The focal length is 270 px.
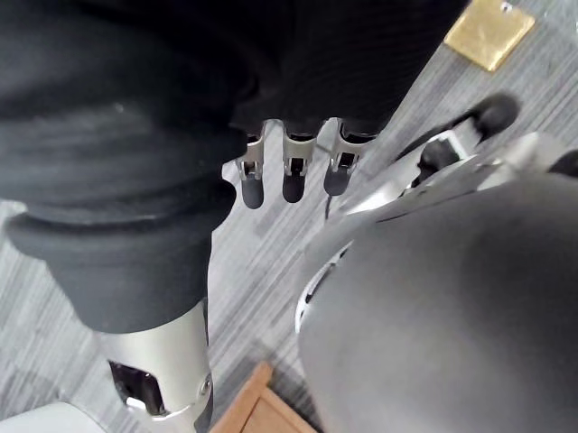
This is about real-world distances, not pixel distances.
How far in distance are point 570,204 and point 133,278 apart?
0.11 meters

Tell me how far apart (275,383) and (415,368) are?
0.67 m

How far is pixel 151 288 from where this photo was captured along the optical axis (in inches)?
2.24

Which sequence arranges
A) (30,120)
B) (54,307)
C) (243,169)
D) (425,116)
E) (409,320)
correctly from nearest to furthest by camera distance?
1. (30,120)
2. (409,320)
3. (243,169)
4. (425,116)
5. (54,307)

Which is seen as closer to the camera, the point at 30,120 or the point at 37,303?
the point at 30,120

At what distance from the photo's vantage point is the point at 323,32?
50mm

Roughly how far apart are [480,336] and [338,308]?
5.4 centimetres

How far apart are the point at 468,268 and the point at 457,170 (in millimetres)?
79

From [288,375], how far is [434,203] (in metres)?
0.64

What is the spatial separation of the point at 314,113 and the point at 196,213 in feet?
0.15

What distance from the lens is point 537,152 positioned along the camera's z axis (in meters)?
0.14

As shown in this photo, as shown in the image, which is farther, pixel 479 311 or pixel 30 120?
pixel 479 311

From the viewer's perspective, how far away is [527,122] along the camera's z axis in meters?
0.50

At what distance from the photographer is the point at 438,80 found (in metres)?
0.53

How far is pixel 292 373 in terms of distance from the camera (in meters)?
0.64

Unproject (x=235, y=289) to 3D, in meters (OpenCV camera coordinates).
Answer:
(-0.114, 0.153, 0.671)

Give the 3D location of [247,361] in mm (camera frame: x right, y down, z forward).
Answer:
(-83, 331, 671)

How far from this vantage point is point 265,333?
65.6 cm

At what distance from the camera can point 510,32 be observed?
1.619ft

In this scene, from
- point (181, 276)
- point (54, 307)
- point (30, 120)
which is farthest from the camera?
point (54, 307)

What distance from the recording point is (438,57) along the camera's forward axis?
20.90 inches

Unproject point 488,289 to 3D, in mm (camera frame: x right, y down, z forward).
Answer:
(57, 17, 74)

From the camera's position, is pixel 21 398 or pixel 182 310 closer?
pixel 182 310
